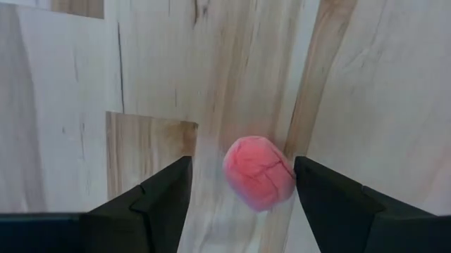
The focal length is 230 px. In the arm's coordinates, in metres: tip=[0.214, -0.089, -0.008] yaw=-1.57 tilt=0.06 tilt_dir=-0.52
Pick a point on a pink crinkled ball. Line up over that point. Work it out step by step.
Pink crinkled ball: pixel (258, 173)
Spot straight below the gripper: (248, 168)
Offset right in the image ≈ 0.002 m
Offset up in the image ≈ 0.004 m
Image right, in the arm's axes = (cos(yaw), sin(yaw)) = (cos(-1.57), sin(-1.57)) = (0.001, -1.000)
Image up, in the arm's axes = (-sin(yaw), cos(yaw)) = (1.000, 0.001)
Move = offset right * image right + offset up * image up = 0.002 * (0.001, -1.000) + 0.004 * (1.000, 0.001) = (0.004, -0.002) m
New position = tip + move = (0.214, -0.089) + (0.004, -0.002) = (0.218, -0.091) m
Length of the move = sqrt(0.004^2 + (-0.002)^2) = 0.004 m
Lined up before the move (within 0.02 m)? 0.004 < 0.02, so yes
